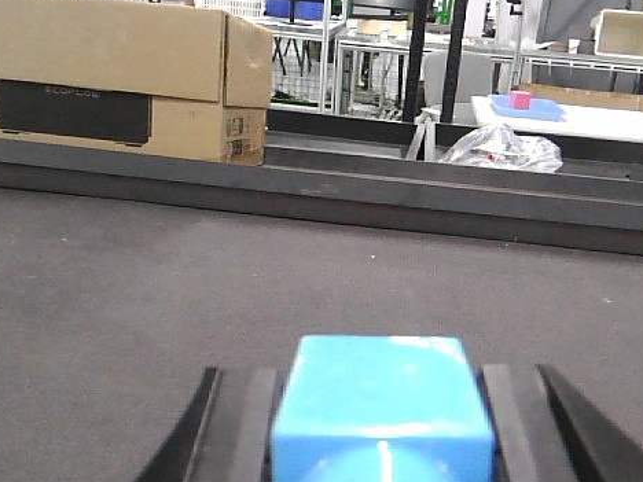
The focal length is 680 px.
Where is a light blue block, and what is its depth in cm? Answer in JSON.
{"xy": [386, 408], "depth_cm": 9.3}
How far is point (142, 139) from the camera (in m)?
1.01
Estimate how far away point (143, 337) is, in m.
0.67
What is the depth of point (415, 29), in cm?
183.3
